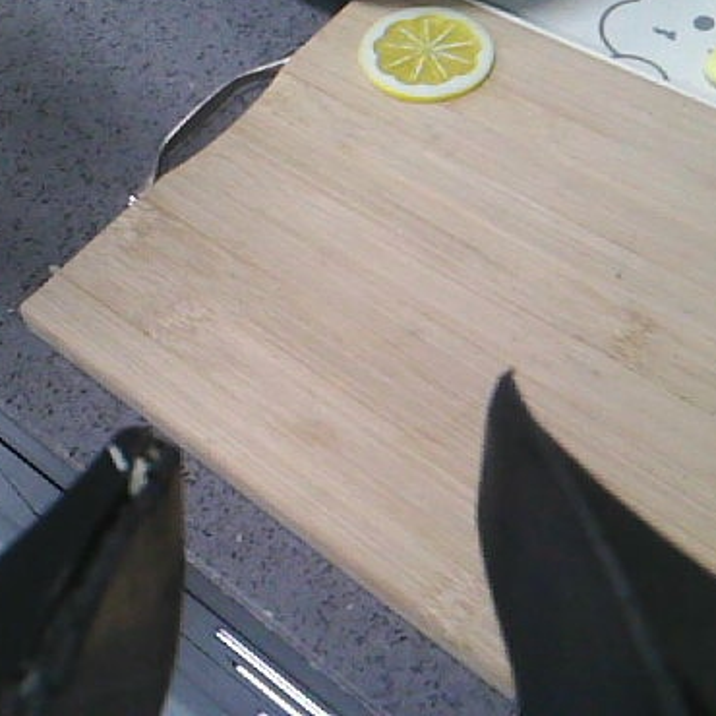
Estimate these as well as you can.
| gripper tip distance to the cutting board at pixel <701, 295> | 264 millimetres. |
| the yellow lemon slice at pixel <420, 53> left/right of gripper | Right. |
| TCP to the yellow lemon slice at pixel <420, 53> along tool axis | 321 millimetres. |
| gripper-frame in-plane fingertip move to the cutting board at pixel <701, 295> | Right 136 millimetres and down 71 millimetres. |
